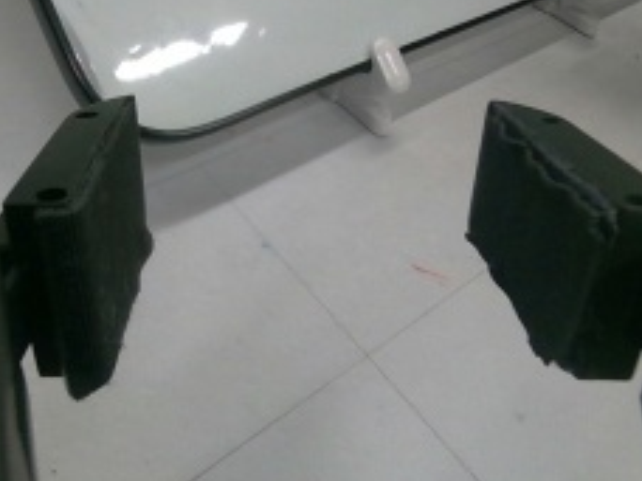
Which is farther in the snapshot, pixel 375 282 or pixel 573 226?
pixel 375 282

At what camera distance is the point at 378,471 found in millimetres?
170

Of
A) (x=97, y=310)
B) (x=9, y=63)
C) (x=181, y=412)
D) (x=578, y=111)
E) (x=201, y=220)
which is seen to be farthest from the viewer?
(x=578, y=111)

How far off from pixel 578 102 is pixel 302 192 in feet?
0.53

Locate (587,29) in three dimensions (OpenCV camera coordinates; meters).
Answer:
(0.148, -0.118, 0.345)

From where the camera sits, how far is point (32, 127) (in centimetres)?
21.7

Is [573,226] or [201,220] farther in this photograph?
[201,220]

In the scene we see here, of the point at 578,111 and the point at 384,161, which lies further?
the point at 578,111

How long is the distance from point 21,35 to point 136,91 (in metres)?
0.11

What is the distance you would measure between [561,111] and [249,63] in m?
0.17

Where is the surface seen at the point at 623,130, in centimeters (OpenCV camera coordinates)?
(14.3, -5.2, 29.7)

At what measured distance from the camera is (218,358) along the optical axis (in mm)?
179

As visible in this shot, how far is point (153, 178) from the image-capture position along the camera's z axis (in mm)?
215

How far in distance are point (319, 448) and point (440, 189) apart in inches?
4.61

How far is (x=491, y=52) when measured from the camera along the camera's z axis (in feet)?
1.04

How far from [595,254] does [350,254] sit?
0.13 meters

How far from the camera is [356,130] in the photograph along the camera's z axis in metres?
0.26

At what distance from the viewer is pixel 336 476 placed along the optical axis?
16.6cm

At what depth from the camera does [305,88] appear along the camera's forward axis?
0.21m

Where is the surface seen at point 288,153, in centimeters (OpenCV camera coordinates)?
(-1.3, -3.4, 23.8)

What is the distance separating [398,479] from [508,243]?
0.293 feet

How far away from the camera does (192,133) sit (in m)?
0.19

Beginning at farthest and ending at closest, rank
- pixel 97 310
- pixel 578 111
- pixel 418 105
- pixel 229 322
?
pixel 578 111
pixel 418 105
pixel 229 322
pixel 97 310
